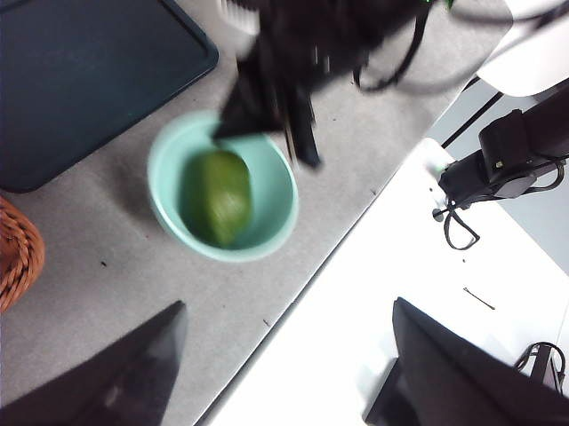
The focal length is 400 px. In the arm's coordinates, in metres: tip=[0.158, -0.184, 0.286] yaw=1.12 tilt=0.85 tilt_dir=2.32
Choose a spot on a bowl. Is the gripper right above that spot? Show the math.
Bowl: at (184, 139)
Where the gripper would land: (175, 365)
Gap right in the image ≈ -0.022 m, ignoring height (the point only appears right of the landing spot because of the viewpoint)
Gap up in the image ≈ 0.176 m
Image right, in the arm's axes = (cos(yaw), sin(yaw)) = (cos(1.12), sin(1.12)) = (0.436, 0.900)
Image up, in the arm's axes = (-sin(yaw), cos(yaw)) = (-0.900, 0.436)
Move = gap right · image right + gap up · image up = -0.022 · (0.436, 0.900) + 0.176 · (-0.900, 0.436) = (-0.168, 0.057) m
Goal = tip + move = (0.158, -0.184) + (-0.168, 0.057) = (-0.010, -0.127) m
Distance to move = √((-0.168)² + 0.057²) = 0.177 m
Lined up (within 0.02 m)? 0.177 ≥ 0.02, so no
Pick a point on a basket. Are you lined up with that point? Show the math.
Basket: at (22, 248)
Where the gripper would land: (175, 365)
Gap right in the image ≈ -0.117 m
Gap up in the image ≈ 0.068 m
Image right, in the arm's axes = (cos(yaw), sin(yaw)) = (cos(1.12), sin(1.12)) = (0.436, 0.900)
Image up, in the arm's axes = (-sin(yaw), cos(yaw)) = (-0.900, 0.436)
Move = gap right · image right + gap up · image up = -0.117 · (0.436, 0.900) + 0.068 · (-0.900, 0.436) = (-0.112, -0.076) m
Goal = tip + move = (0.158, -0.184) + (-0.112, -0.076) = (0.046, -0.260) m
Distance to move = √((-0.112)² + (-0.076)²) = 0.135 m
Lined up (within 0.02 m)? 0.135 ≥ 0.02, so no
